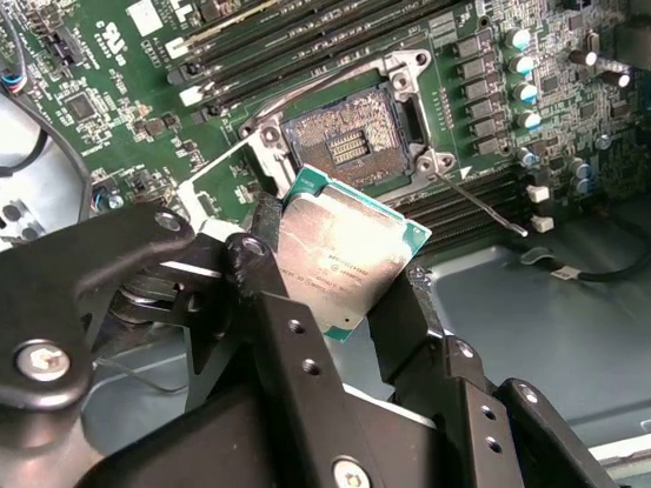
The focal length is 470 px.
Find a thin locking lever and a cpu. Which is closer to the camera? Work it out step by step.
Thin locking lever: at (493, 213), depth ≈ 27.0 cm
Cpu: at (345, 252), depth ≈ 14.2 cm
Comparison: 14.2 < 27.0
Closer to the camera: cpu
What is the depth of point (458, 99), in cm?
23.8
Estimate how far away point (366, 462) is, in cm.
6.8
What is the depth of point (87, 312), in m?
0.085
